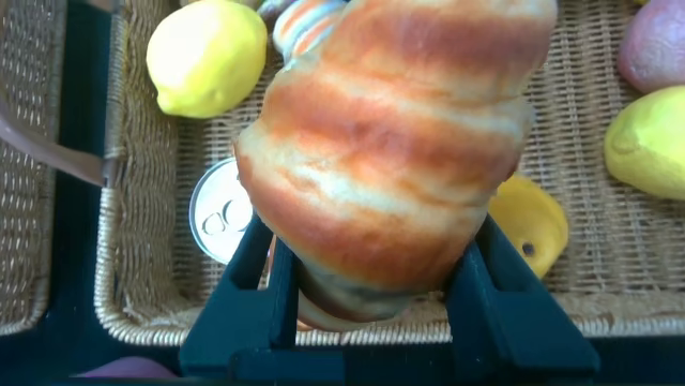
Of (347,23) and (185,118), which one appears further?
(185,118)

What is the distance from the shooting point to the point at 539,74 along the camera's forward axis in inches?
9.70

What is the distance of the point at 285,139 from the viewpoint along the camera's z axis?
0.250 ft

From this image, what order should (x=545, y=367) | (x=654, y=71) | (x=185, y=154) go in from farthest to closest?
1. (x=185, y=154)
2. (x=654, y=71)
3. (x=545, y=367)

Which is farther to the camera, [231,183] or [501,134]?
[231,183]

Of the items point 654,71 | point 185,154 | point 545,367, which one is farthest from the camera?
point 185,154

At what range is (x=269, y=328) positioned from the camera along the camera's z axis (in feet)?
0.223

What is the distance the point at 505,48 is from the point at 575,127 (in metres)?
0.218

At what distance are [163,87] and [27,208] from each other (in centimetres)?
14.3

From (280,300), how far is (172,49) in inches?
7.64

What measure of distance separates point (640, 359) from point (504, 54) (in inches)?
10.30

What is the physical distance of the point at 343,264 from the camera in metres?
0.073

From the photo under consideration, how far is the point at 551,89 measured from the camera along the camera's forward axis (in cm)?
24.4

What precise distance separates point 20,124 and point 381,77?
0.607ft

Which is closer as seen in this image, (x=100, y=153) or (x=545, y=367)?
(x=545, y=367)

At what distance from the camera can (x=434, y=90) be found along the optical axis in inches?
2.66

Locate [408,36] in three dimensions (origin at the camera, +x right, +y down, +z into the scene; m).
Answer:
(0.013, -0.030, 0.065)

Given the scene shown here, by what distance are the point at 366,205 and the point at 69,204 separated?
0.295 m

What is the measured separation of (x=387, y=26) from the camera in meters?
0.066

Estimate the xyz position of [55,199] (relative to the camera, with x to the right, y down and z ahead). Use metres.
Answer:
(-0.224, 0.003, 0.270)

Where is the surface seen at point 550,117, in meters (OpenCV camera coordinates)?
(0.147, -0.055, 0.242)

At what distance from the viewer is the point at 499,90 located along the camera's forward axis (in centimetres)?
7.0

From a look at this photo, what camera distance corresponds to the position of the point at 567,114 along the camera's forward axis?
0.241m
